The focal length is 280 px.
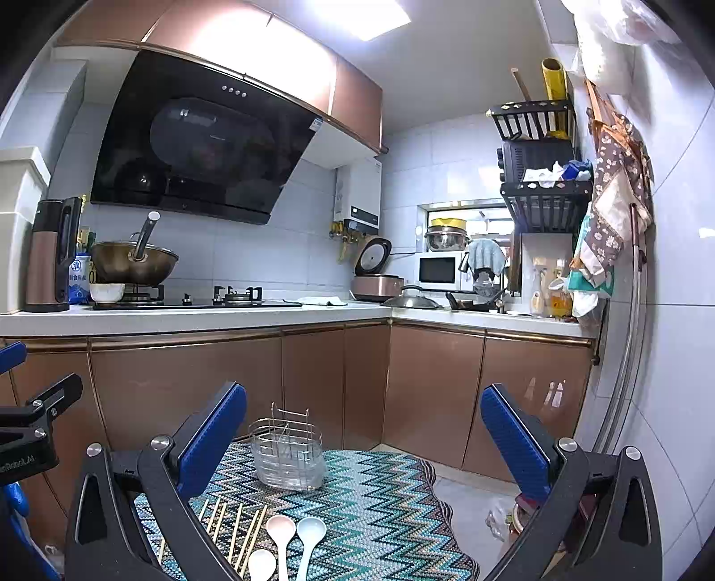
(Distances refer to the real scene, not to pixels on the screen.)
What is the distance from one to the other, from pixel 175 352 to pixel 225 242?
778 mm

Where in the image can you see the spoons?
[286,536]

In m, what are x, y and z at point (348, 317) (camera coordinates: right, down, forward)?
(-0.058, 0.049, 1.029)

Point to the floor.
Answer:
[474, 501]

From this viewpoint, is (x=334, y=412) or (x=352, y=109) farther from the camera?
(x=352, y=109)

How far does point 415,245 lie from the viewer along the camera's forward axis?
182.7 cm

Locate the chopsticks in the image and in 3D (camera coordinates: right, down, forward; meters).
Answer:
[237, 519], at (-0.223, 0.378, 0.335)

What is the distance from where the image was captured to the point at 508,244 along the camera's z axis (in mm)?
1448

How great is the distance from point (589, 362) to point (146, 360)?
135.4cm

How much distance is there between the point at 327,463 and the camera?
0.565 metres

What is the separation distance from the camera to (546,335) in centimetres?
85.4

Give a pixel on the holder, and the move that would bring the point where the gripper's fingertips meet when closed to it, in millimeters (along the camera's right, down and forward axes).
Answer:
(288, 452), offset (-145, 246, 331)

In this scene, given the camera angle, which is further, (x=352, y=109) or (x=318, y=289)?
(x=318, y=289)

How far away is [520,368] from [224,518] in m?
1.038

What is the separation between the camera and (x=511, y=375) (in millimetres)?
935

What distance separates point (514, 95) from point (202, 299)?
2.133m

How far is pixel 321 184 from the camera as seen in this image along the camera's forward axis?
1610mm

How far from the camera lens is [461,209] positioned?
67.39 inches

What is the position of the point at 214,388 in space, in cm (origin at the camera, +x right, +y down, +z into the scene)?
(-39.5, 22.1, 62.8)

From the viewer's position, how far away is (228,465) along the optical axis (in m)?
0.495

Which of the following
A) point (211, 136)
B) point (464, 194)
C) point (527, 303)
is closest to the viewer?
point (211, 136)
